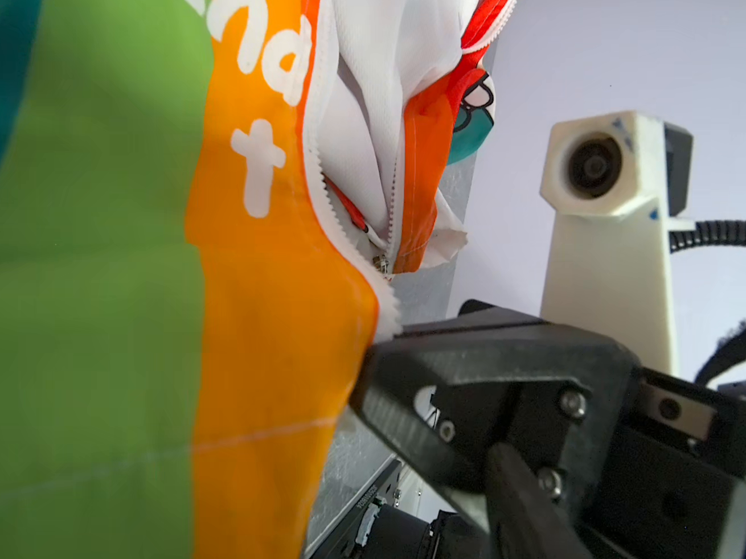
- Work out how much the end effector should move sideways and vertically to point at the white zipper teeth at (388, 327). Give it in mm. Format: JSON Count right and up as positive.
- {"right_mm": 1, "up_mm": 29}
- Estimate how much forward motion is left before the fingertips draw level with the white zipper teeth at (388, 327). Give it in mm. Format: JSON
- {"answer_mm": 17}
